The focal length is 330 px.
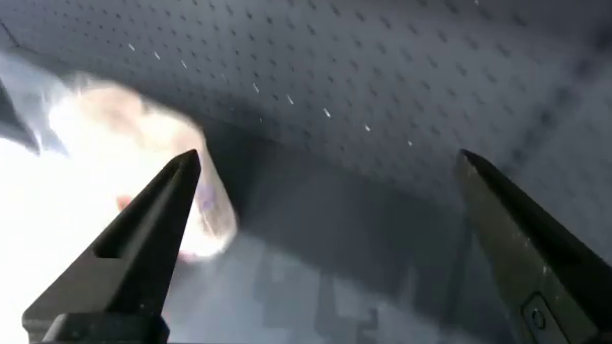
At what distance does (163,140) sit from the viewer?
0.928ft

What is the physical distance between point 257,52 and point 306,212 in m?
0.206

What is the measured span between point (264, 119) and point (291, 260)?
20.3 cm

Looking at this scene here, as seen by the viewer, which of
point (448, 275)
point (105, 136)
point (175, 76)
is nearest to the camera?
point (105, 136)

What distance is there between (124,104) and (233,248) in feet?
0.607

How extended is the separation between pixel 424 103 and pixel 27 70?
2.304ft

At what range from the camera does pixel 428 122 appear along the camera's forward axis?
371mm

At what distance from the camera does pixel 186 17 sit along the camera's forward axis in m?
0.428

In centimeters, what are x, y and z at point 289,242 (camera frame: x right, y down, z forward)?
(-2.0, 8.1, 38.6)

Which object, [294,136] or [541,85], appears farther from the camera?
[294,136]

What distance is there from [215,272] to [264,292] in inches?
2.27

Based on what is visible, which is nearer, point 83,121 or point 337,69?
point 83,121

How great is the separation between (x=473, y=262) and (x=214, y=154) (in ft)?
1.147

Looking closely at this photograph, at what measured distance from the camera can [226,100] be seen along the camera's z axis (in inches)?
19.00

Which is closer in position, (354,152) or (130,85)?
(354,152)

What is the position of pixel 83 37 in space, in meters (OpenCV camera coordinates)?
(-0.364, -0.219, 0.542)

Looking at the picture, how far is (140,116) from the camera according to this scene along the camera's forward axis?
302mm

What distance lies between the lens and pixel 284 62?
405 mm

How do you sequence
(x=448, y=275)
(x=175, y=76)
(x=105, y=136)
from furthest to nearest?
(x=175, y=76) → (x=448, y=275) → (x=105, y=136)

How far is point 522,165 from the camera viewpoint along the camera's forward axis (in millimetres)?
355

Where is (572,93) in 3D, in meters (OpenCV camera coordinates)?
(0.225, -0.066, 0.293)

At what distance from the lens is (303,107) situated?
0.434m

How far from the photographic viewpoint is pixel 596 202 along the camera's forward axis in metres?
0.346
